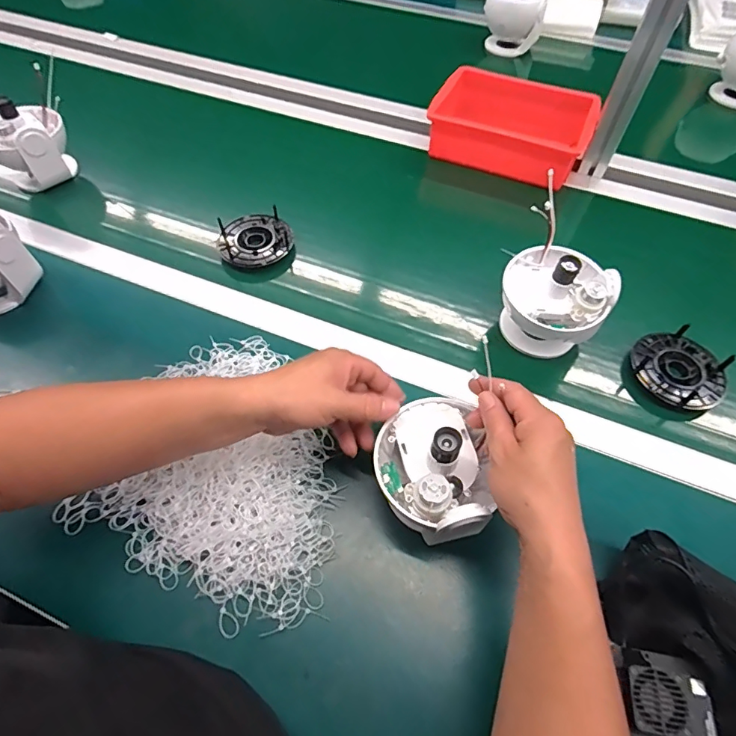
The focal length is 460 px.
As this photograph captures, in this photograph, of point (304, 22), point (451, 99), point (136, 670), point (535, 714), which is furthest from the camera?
point (304, 22)

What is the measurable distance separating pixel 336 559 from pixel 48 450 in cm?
25.4

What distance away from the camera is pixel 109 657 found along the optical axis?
0.369 meters

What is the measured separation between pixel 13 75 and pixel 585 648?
1464mm

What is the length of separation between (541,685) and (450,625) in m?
0.130

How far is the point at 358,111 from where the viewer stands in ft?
2.801

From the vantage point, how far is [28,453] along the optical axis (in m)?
0.345

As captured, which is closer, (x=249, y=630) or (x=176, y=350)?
(x=249, y=630)

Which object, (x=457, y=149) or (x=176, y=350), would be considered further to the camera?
(x=457, y=149)

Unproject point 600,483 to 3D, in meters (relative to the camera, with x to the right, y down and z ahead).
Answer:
(0.239, 0.118, 0.474)

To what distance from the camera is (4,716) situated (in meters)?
0.228

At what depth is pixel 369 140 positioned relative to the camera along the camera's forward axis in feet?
2.665

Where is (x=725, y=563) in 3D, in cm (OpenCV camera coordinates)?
(32.6, 17.9, 42.3)

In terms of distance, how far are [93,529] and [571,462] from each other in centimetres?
43.2

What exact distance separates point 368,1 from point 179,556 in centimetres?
132.4

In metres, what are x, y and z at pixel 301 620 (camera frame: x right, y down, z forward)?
(-0.057, 0.219, 0.401)

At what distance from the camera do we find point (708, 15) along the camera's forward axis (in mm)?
991

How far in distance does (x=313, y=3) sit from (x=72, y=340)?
45.07 inches

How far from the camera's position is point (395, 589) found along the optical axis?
1.377 ft

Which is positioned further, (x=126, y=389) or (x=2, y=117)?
(x=2, y=117)

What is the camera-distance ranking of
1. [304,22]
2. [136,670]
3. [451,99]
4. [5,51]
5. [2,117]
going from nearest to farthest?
[136,670] < [2,117] < [451,99] < [5,51] < [304,22]

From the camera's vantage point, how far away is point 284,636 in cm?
39.6

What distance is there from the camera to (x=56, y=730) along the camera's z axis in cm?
24.6
